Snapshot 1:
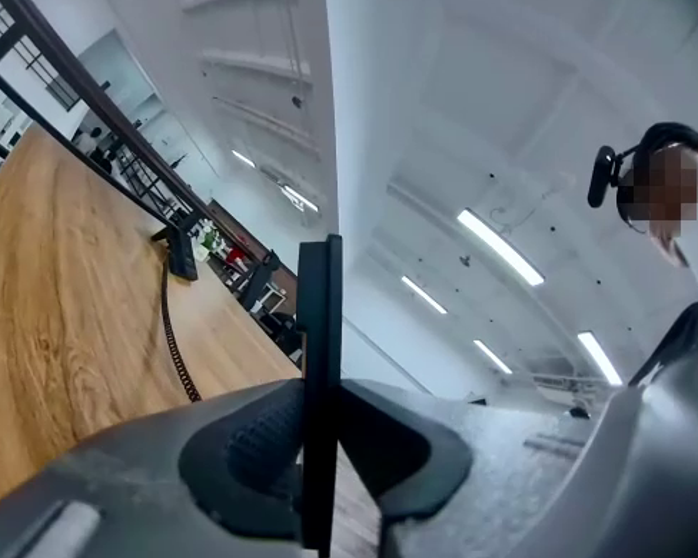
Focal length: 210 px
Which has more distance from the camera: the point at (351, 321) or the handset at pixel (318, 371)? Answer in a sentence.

The point at (351, 321), it's more distant.

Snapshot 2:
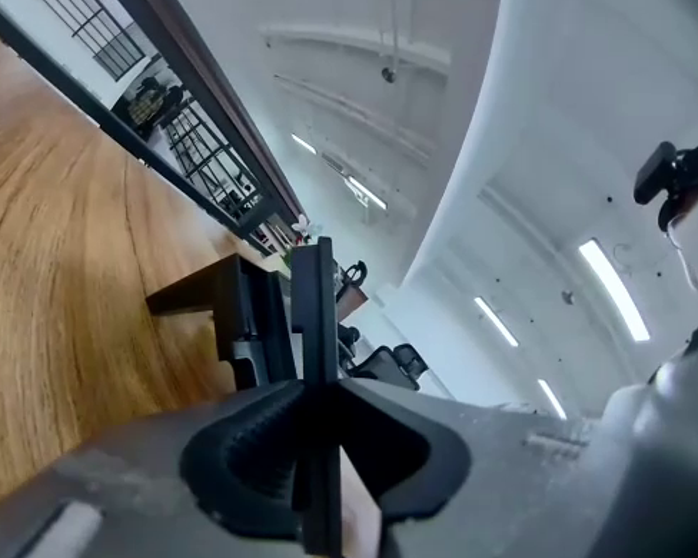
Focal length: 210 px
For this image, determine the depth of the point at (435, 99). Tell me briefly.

7.6 feet, roughly.

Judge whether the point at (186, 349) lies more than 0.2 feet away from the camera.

Yes.

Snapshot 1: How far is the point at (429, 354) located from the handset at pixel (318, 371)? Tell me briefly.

~19.2 feet

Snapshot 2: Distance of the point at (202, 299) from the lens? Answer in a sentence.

The camera is 0.4 feet from the point at (202, 299).

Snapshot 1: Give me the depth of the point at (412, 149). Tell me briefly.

Close to 9.5 feet.

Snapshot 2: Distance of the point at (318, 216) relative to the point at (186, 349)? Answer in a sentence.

It comes to 17.9 feet.

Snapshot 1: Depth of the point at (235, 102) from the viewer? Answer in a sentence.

That's 13.0 feet.

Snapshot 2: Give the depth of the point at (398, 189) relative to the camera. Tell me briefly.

About 14.4 feet.

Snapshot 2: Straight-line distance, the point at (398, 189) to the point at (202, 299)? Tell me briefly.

Around 15.7 feet, point to point.

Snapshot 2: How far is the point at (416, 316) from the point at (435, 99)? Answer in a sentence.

The distance is about 13.1 feet.

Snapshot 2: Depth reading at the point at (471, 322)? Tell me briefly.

15.2 feet, roughly.

